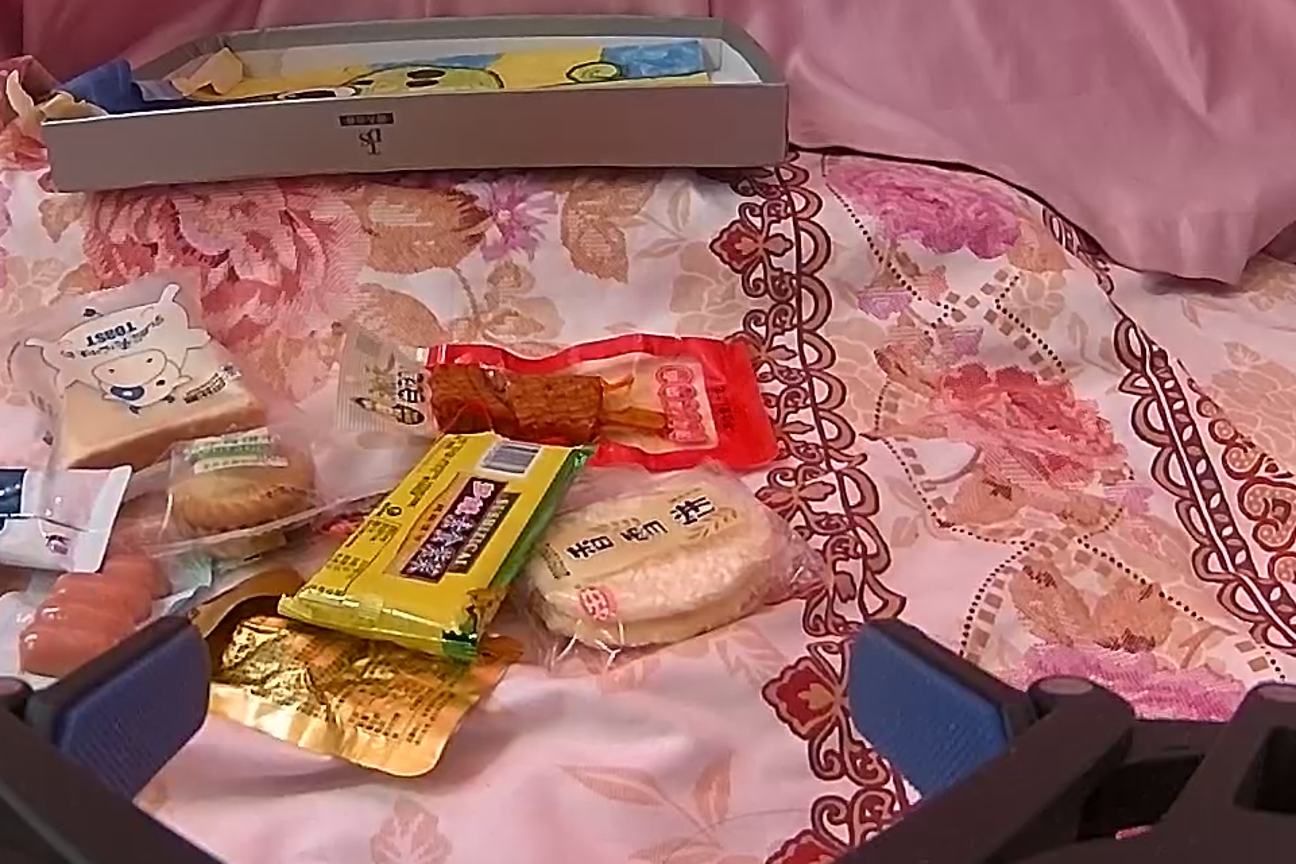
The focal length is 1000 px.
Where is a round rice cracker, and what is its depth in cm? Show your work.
Position in the image: (656, 574)
Opposite edges: (530, 562), (802, 557)
Apparent size = sqrt((802 - 530)**2 + (562 - 557)**2) = 272 px
Real size ~ 7.5 cm
Depth = focal length * real size / apparent size = 1000 * 7.5 / 272 = 27.6 cm
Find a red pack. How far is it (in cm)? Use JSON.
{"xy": [590, 402], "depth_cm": 36.8}
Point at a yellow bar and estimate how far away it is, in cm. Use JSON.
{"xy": [448, 543], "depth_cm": 27.5}
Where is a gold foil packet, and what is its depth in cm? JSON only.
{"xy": [347, 685], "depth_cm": 24.0}
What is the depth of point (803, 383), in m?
0.385
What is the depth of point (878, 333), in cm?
40.1
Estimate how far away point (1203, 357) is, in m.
0.401
